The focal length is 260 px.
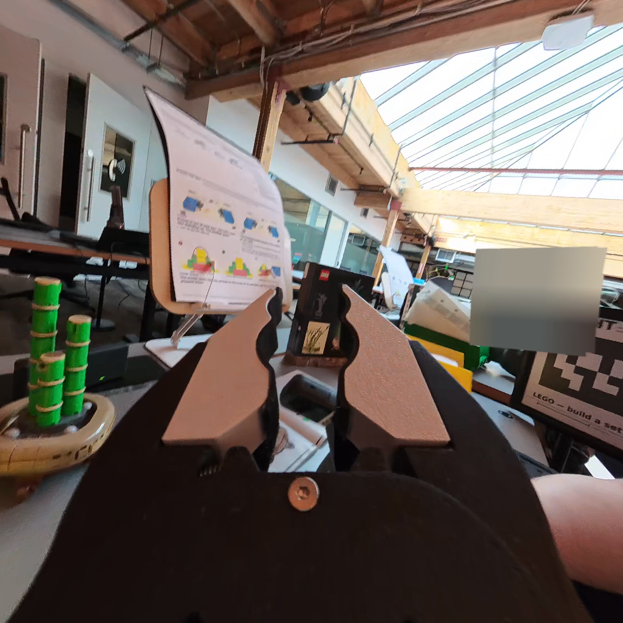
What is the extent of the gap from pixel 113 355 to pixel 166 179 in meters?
0.30

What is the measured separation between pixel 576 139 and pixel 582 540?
7.35 metres

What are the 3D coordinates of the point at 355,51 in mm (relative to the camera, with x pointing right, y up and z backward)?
(412, 2436, -2448)

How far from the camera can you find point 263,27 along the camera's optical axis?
2.74 meters

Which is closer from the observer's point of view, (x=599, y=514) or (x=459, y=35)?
(x=599, y=514)

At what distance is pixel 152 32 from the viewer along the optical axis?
3359 mm

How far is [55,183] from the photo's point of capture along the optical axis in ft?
10.24

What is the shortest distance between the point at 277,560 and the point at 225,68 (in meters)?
4.79

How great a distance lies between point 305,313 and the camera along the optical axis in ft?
2.09

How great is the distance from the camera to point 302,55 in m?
2.76

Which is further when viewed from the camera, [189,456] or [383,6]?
[383,6]

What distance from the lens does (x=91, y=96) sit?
118.17 inches

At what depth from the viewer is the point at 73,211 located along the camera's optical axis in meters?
3.27

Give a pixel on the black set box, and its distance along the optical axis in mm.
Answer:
(323, 320), 663 mm

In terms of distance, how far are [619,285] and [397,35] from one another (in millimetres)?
5205

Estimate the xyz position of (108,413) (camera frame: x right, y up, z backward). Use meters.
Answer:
(-0.218, -0.110, -0.281)

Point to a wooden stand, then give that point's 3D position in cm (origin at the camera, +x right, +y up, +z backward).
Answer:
(160, 250), at (-24.5, 9.9, -42.5)

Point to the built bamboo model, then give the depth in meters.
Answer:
[50, 367], 0.233 meters

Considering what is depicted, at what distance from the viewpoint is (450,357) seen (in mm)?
821

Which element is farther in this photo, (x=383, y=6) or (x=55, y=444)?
(x=383, y=6)
